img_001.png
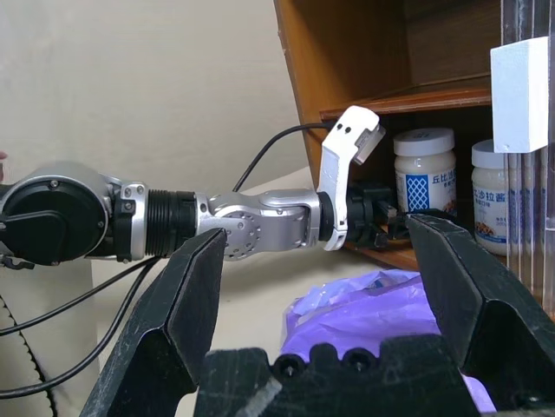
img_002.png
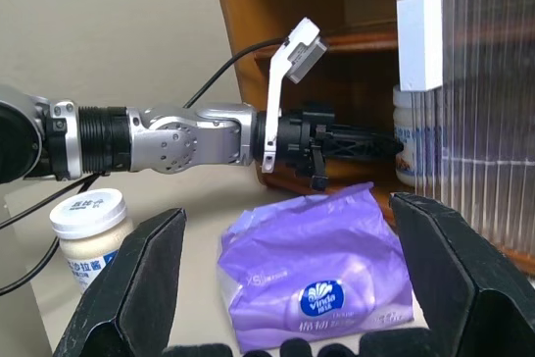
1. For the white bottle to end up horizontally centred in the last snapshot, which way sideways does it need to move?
right
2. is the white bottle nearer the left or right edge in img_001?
right
